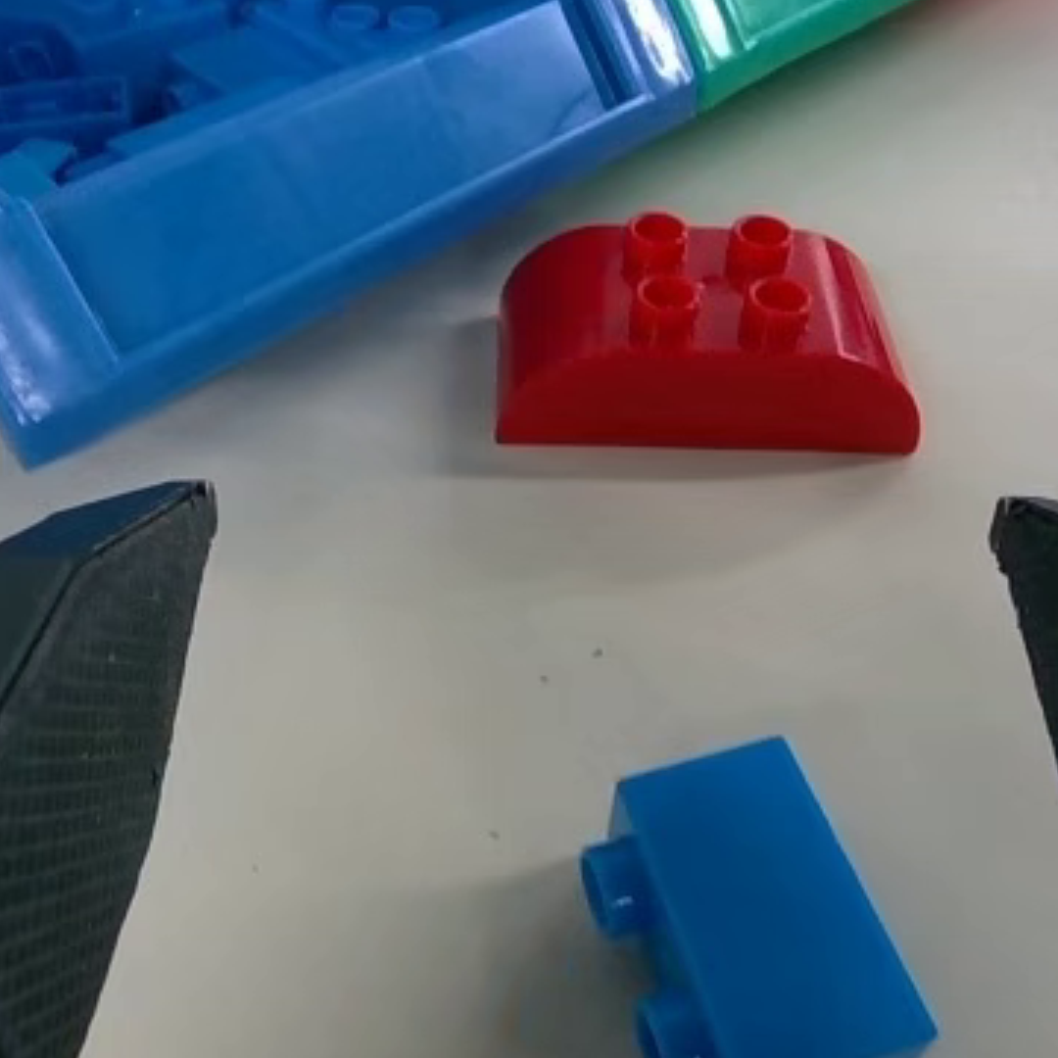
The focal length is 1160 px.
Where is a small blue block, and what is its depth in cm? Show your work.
Location: (783, 1018)
Edge pixels: (658, 984), (858, 885)
Span in the image = sqrt((858 - 658)^2 + (984 - 885)^2) = 223 px
Actual span ≈ 2.1 cm
Distance from the camera = focal length * actual span / span in the image = 1160 * 2.1 / 223 = 10.9 cm
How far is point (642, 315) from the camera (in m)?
0.163
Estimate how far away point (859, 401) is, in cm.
16.7
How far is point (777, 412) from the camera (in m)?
0.169
